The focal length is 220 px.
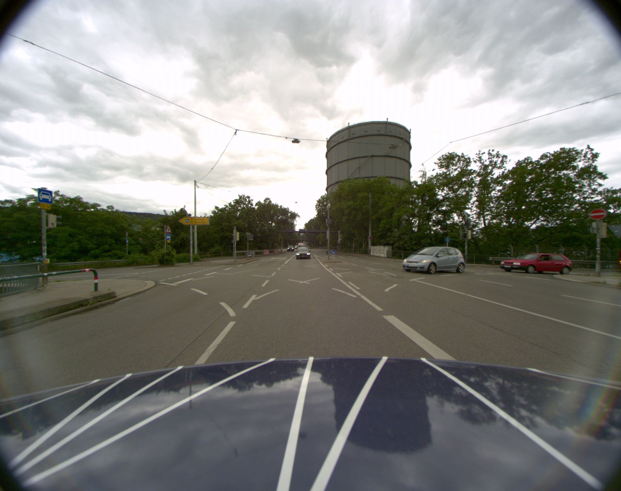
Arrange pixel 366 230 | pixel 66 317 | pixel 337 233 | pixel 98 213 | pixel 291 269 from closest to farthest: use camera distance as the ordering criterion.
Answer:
pixel 66 317 < pixel 291 269 < pixel 98 213 < pixel 366 230 < pixel 337 233

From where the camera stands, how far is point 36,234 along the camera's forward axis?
22214 millimetres

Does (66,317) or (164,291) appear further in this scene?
(164,291)

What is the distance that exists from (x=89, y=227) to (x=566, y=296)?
4060 centimetres

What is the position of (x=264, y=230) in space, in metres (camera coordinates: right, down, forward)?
(-11.73, -4.15, 53.77)

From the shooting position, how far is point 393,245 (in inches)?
1224

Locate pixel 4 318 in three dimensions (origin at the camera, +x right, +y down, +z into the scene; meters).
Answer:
(-6.36, 1.47, 4.52)

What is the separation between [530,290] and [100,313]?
14356 millimetres

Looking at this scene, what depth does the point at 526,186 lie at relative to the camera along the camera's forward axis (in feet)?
77.6

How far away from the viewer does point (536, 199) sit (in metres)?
28.7

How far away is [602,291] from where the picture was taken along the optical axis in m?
8.33

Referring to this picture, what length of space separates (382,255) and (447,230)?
900cm

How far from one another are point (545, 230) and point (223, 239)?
146ft

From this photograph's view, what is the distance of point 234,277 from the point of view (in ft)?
39.3

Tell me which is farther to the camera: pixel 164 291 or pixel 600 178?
pixel 600 178

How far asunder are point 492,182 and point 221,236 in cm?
4017

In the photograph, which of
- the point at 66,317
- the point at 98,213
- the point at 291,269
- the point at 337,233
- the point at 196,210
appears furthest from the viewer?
the point at 337,233

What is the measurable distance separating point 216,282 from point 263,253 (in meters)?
37.0

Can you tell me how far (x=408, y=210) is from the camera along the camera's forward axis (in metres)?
27.5

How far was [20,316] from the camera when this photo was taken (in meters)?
4.70

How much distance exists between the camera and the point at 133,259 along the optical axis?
24.4m

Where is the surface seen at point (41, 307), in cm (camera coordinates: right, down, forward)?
(-763, 168, 615)

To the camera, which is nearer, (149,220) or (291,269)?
(291,269)
